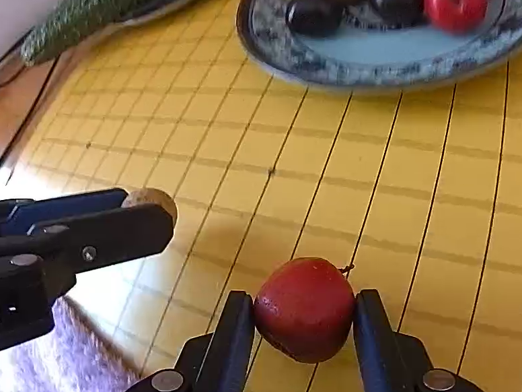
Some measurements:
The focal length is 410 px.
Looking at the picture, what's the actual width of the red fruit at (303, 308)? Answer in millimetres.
28 mm
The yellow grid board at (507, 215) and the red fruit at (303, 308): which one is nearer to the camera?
the red fruit
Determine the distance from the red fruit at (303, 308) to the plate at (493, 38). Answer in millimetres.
149 mm
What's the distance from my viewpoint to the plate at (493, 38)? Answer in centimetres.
16.9 cm
